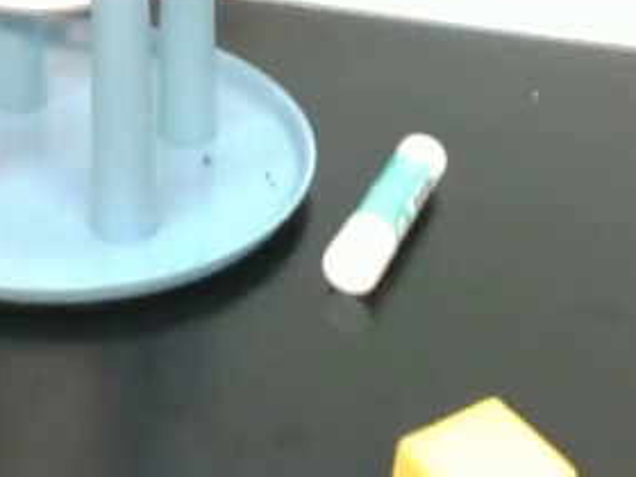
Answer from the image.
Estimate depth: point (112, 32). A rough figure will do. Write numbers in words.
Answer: forty-five centimetres
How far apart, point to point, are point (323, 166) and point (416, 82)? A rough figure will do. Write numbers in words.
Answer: nine centimetres
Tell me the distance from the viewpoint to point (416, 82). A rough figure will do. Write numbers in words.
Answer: sixty-two centimetres
